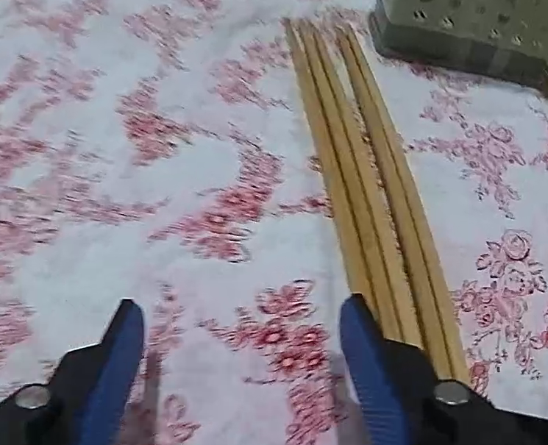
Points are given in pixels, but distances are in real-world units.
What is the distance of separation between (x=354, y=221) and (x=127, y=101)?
4.93 inches

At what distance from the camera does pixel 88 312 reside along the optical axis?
14.8 cm

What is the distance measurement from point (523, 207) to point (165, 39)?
221 millimetres

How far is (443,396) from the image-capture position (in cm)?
8.0

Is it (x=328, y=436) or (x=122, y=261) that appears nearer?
(x=328, y=436)

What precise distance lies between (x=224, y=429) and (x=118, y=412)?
0.168ft

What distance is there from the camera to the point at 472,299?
0.560 ft

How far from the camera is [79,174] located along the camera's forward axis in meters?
0.18

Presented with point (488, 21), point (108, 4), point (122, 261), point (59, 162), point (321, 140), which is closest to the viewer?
point (122, 261)

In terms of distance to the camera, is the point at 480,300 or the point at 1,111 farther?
the point at 1,111

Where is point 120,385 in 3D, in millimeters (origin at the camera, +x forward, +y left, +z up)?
(95, 34, -38)

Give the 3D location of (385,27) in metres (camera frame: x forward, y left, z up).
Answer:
(0.259, -0.071, 0.120)

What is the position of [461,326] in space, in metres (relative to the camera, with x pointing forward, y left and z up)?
(0.163, -0.073, -0.041)

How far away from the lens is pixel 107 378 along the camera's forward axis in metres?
0.09

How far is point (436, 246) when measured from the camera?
0.605 feet

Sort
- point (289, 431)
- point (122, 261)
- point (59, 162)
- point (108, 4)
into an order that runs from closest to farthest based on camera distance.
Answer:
point (289, 431) → point (122, 261) → point (59, 162) → point (108, 4)

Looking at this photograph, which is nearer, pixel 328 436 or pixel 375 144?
pixel 328 436

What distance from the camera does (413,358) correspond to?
9.4cm

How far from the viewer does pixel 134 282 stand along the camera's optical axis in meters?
0.16

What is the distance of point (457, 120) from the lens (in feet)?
0.78

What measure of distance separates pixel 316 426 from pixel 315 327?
0.04 metres

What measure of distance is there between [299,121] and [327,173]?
0.119ft

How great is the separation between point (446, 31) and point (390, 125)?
0.294 ft
